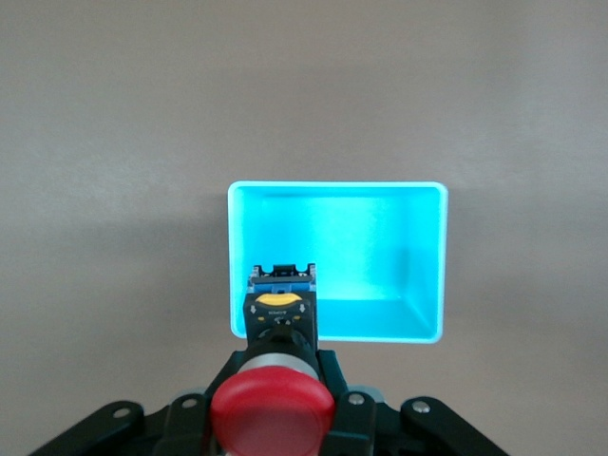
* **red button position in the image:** 273,409
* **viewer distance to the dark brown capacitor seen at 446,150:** No dark brown capacitor in this image.
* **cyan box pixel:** 337,328
